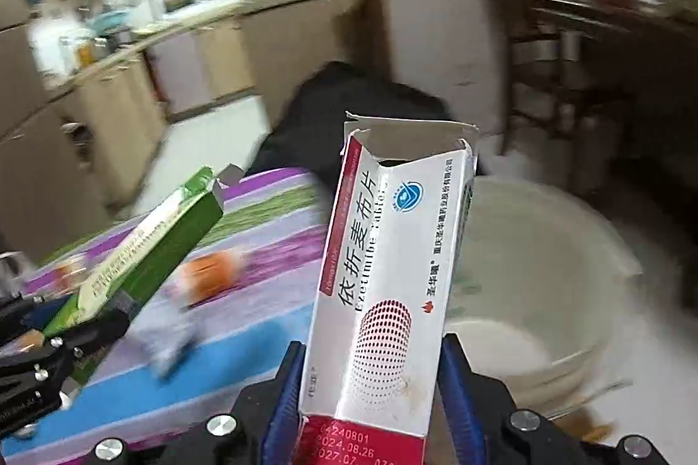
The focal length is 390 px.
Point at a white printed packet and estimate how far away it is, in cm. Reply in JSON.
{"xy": [403, 192], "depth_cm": 13.6}
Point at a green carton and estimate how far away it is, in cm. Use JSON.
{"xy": [134, 271], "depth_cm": 17.9}
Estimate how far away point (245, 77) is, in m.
2.72
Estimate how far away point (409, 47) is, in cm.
134.9
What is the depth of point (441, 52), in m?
1.39
